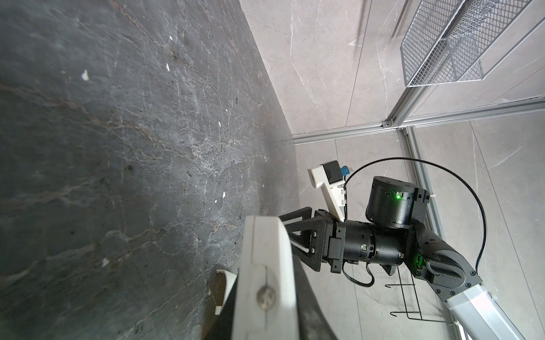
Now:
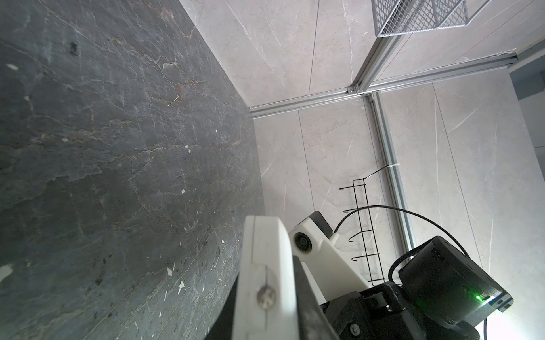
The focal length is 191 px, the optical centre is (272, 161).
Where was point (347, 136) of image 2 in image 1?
[381, 166]
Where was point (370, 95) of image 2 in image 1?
[405, 129]
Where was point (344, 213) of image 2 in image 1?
hidden
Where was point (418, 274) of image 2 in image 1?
moved
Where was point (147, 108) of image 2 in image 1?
[253, 130]
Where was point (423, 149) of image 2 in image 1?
[462, 183]
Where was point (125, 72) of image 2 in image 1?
[247, 110]
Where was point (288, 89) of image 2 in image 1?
[328, 122]
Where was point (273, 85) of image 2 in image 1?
[315, 118]
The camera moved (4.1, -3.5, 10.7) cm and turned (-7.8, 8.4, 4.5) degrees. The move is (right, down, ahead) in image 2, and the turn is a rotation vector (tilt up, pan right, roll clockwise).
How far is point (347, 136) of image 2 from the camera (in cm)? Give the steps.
In image 1: (381, 166)
Lens distortion: small
With the camera's turn undone = (381, 166) rotated by (7.8, -8.4, -4.5) degrees = (346, 133)
Parallax in y = 133 - 136 = -3 px, too small to triangulate
Depth ≈ 74.0 cm
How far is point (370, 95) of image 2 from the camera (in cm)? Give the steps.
In image 1: (405, 129)
Lens distortion: small
With the camera's turn undone = (405, 129) rotated by (7.8, -8.4, -4.5) degrees = (367, 96)
Parallax in x = 367 - 370 = -3 px, too small to triangulate
Depth ≈ 72.9 cm
